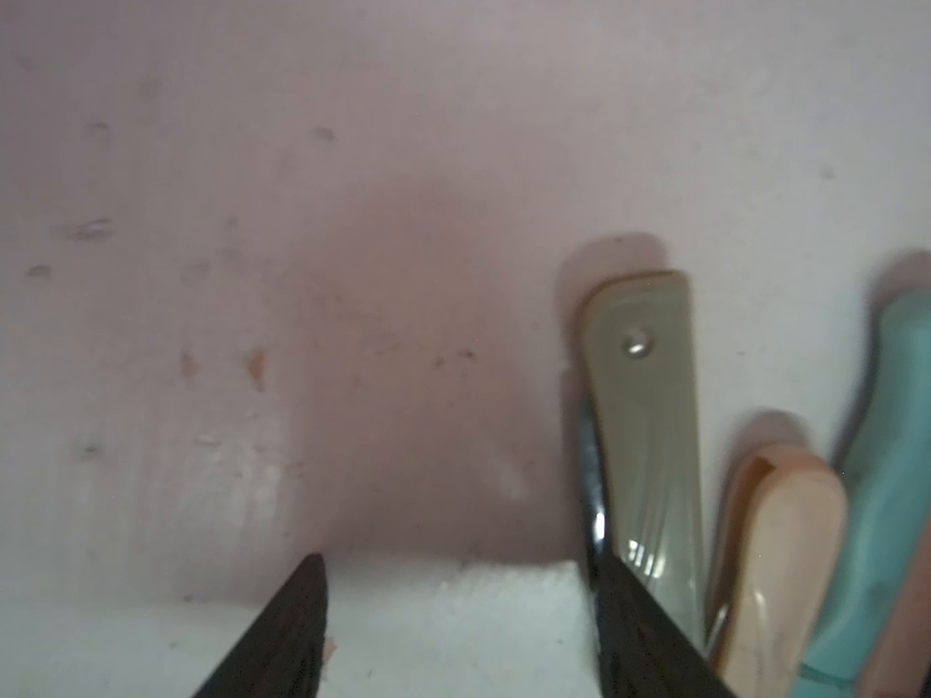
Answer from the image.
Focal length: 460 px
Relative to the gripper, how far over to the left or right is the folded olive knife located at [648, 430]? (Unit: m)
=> 0.04 to the right
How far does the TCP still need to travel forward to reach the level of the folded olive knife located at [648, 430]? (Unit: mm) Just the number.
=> 8
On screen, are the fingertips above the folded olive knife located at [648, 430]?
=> no
